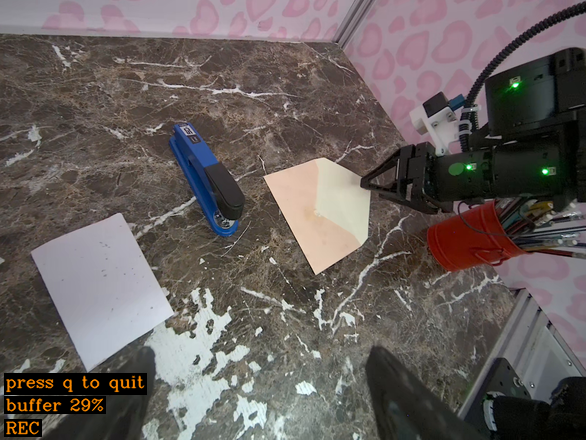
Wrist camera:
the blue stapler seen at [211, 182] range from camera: 0.278 m.
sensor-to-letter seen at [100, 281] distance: 0.224 m.
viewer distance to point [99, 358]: 0.206 m.
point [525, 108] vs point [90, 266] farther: Point [525, 108].
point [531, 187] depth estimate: 0.286 m.
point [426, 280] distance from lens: 0.471 m.
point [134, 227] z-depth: 0.266 m.
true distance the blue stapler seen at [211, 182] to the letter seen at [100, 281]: 0.149 m.
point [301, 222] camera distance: 0.385 m.
